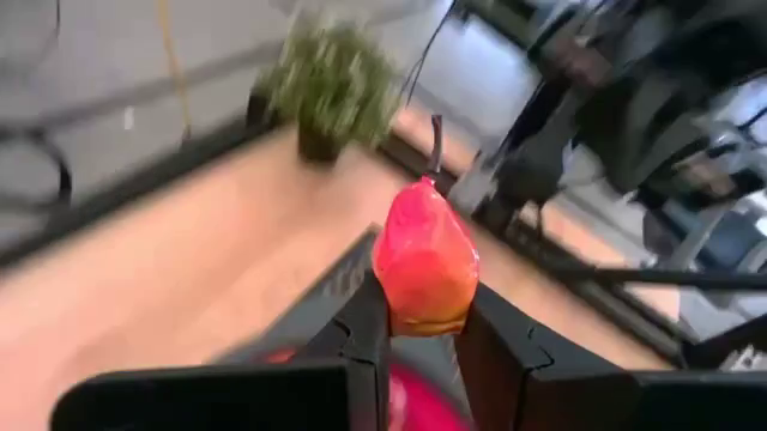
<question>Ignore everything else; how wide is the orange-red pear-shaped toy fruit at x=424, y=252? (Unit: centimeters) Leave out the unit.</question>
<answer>2.4</answer>
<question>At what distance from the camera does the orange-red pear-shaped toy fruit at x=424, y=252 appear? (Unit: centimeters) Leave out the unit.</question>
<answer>8.8</answer>
